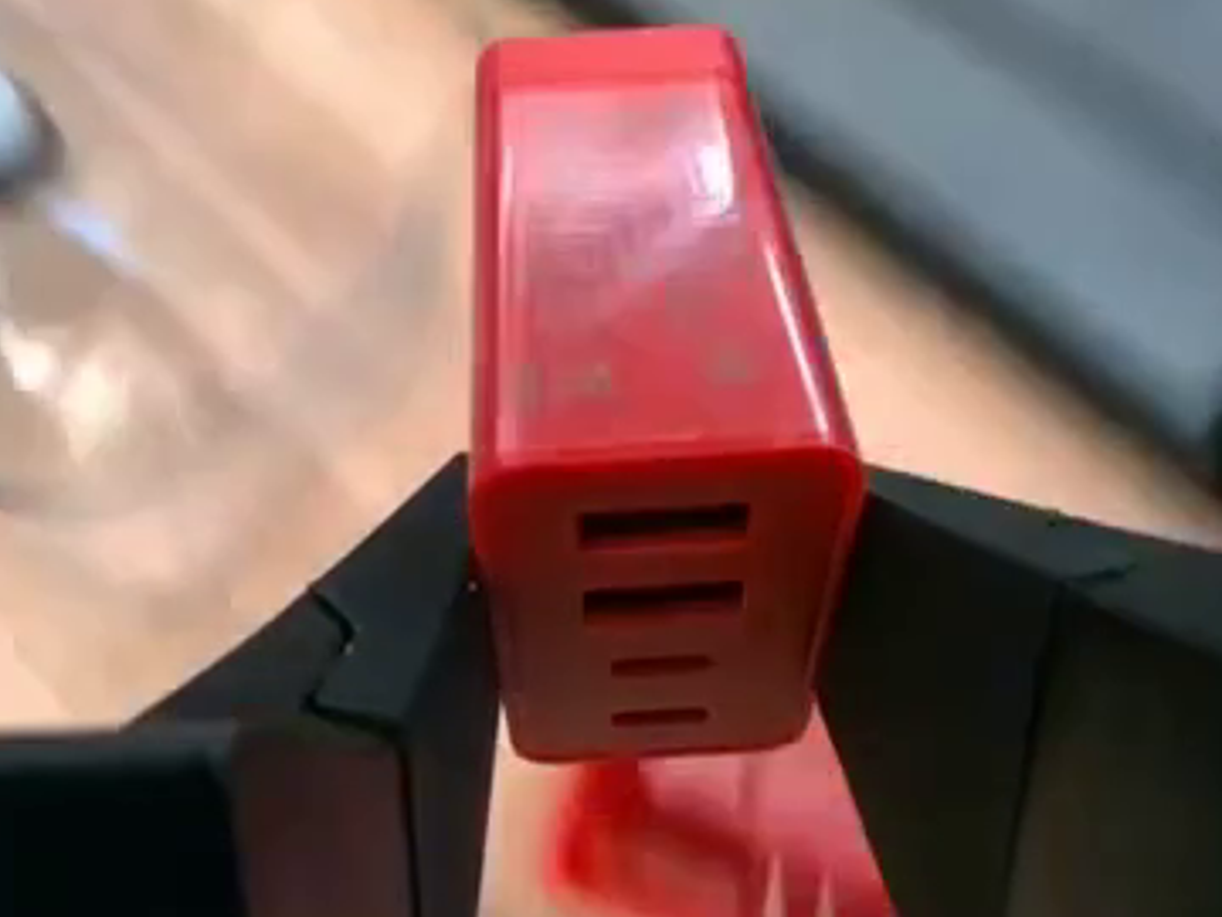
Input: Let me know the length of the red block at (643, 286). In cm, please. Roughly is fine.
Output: ~7 centimeters
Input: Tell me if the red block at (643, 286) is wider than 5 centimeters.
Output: no
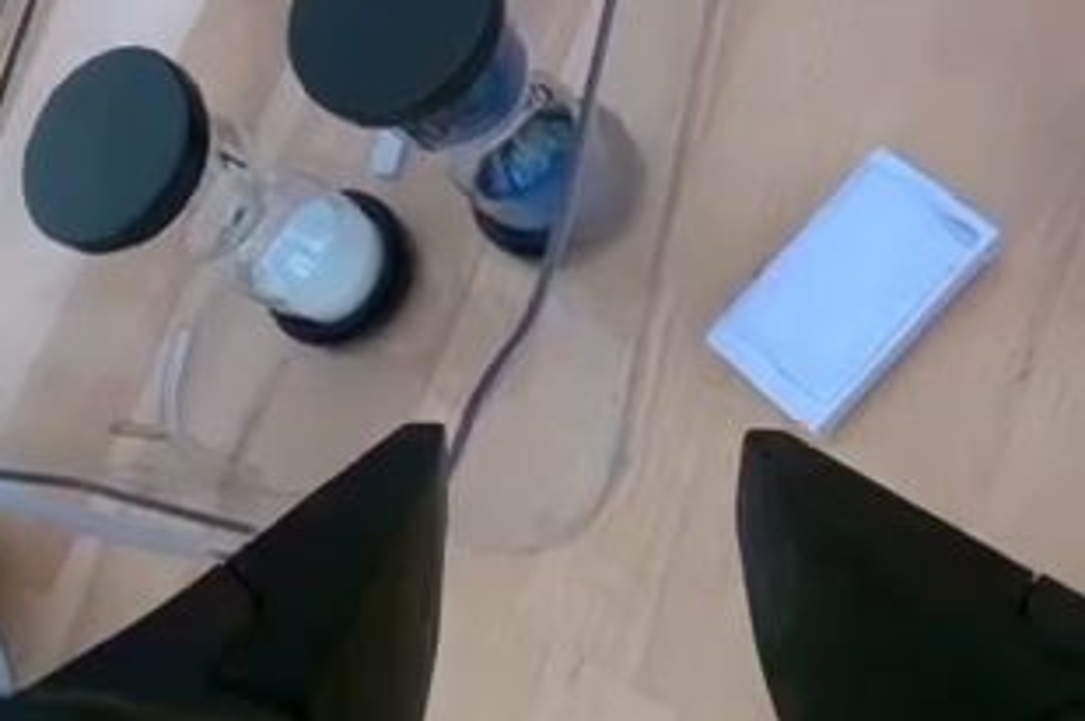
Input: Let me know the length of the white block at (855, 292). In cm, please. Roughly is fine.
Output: ~6 centimeters
